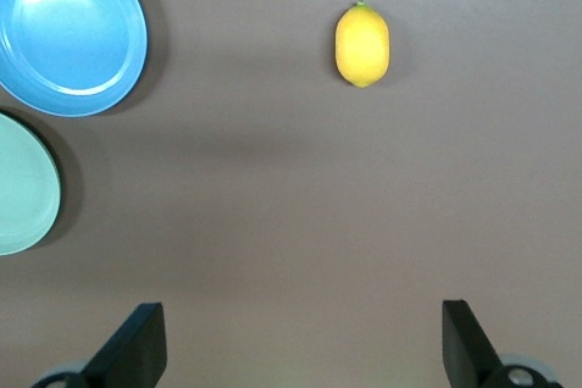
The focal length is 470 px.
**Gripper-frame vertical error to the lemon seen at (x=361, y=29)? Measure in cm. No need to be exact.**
up 13 centimetres

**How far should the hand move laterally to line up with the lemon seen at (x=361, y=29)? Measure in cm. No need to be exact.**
right 4 centimetres

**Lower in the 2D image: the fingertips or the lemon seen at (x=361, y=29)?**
the fingertips

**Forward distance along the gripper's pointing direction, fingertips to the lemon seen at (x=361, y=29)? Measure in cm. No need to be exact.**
about 34 centimetres

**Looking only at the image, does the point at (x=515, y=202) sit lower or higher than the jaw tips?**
higher

